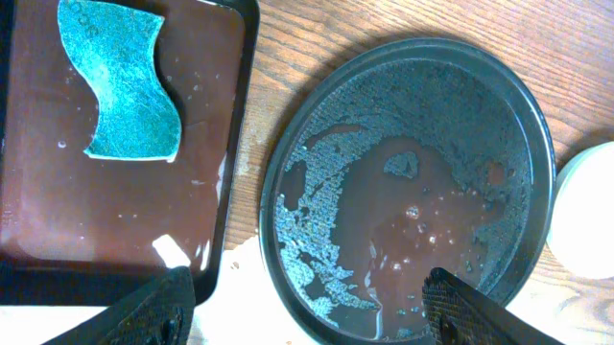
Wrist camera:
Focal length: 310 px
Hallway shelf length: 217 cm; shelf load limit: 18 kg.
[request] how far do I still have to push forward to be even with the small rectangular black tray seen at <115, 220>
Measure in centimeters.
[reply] Roughly 15.7 cm ahead of the tips.
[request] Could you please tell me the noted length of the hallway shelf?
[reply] The hallway shelf is noted as 217 cm long.
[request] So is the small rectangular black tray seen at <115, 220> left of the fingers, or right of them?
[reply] Left for the small rectangular black tray seen at <115, 220>.
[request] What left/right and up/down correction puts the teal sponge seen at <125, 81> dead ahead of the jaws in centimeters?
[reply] Approximately 14.0 cm left and 3.1 cm up.
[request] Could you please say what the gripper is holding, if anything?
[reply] Nothing.
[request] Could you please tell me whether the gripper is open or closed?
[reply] It is open.
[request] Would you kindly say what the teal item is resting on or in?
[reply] In the dark rectangular tray.
